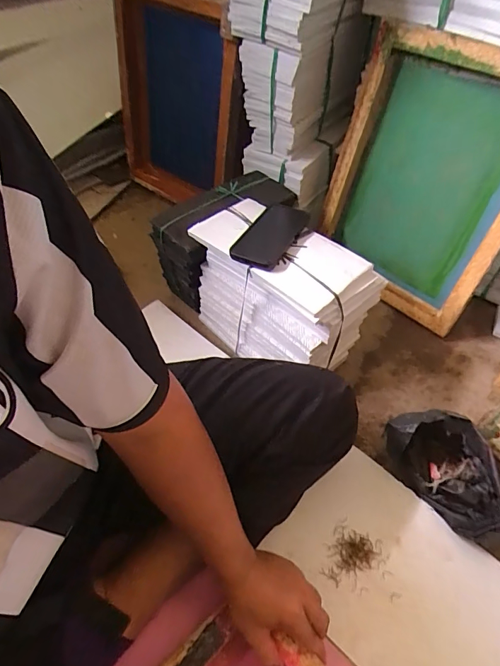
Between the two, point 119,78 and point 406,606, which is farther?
point 119,78

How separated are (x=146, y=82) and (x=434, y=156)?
683mm

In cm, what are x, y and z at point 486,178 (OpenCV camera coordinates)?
(42.9, -28.0, 73.2)

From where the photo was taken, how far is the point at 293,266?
0.640 metres

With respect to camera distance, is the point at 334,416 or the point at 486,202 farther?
the point at 486,202

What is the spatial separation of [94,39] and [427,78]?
2.528ft

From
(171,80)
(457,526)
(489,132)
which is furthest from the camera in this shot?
(171,80)

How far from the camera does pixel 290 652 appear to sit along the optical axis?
48.3cm

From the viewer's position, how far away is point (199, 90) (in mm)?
911

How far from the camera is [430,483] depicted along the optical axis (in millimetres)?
618

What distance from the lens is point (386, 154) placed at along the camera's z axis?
81.4 cm

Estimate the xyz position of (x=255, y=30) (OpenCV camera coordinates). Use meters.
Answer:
(0.010, -0.515, 0.700)

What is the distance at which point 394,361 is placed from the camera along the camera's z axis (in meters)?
0.802

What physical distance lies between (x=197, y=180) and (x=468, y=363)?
0.757 m

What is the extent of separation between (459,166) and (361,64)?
0.942 feet

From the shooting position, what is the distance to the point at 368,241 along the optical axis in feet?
3.037

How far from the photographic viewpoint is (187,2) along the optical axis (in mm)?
791

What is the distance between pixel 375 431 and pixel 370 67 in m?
0.683

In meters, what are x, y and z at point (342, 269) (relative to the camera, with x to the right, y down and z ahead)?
(0.145, -0.100, 0.636)

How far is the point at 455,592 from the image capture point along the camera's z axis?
0.538 metres

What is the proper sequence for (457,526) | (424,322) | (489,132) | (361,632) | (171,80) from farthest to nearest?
1. (171,80)
2. (424,322)
3. (489,132)
4. (457,526)
5. (361,632)

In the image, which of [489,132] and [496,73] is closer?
[496,73]

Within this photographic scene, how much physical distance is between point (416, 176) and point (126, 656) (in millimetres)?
916
